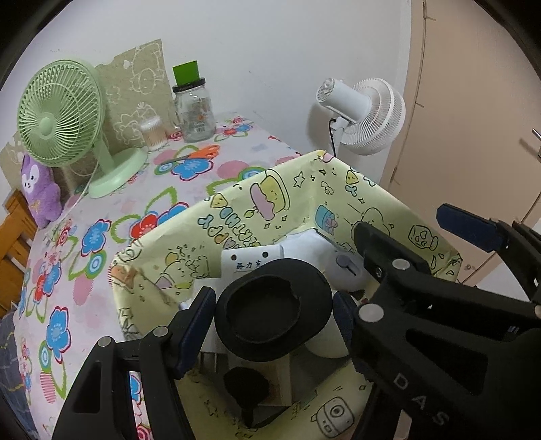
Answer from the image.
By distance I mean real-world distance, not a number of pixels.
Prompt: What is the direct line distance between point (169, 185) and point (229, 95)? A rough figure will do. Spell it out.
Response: Fourteen inches.

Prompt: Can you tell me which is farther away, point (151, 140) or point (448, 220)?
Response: Point (151, 140).

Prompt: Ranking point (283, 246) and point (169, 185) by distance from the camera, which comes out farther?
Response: Point (169, 185).

